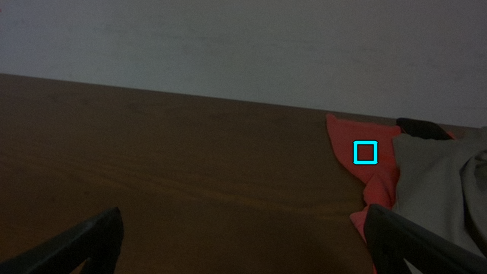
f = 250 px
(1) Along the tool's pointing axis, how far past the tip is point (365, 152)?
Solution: around 31.2 cm
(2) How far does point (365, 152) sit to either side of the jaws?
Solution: right by 21.7 cm
